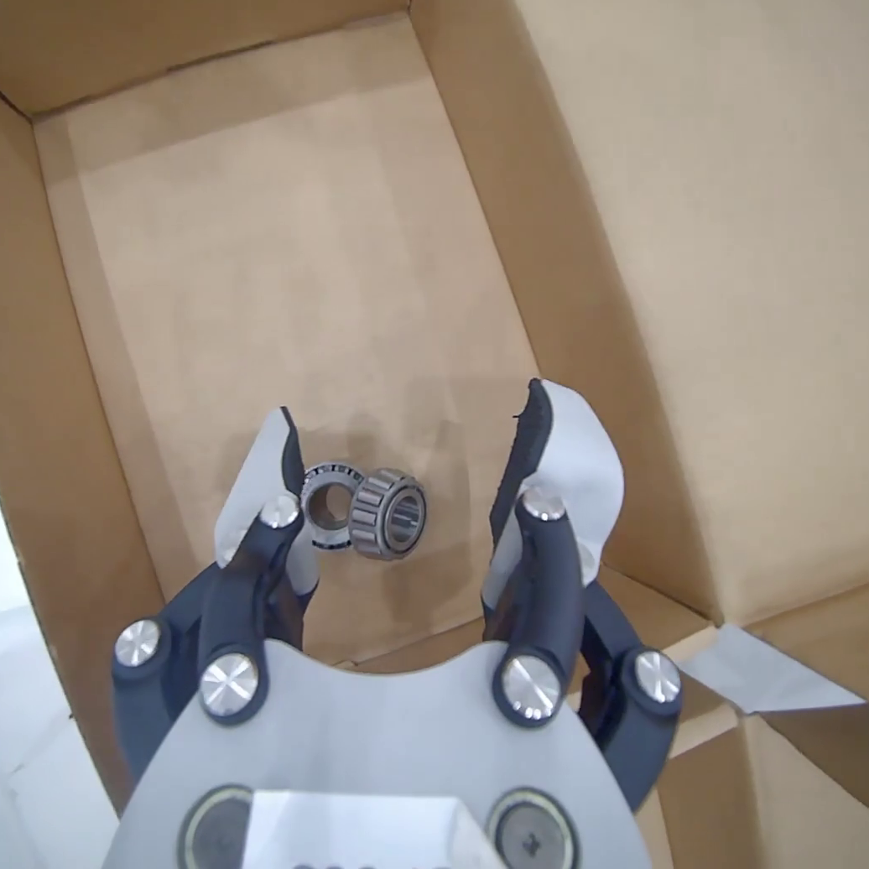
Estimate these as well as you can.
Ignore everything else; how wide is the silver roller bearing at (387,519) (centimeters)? 3.1 cm
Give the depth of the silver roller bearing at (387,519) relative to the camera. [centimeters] 15.6 cm
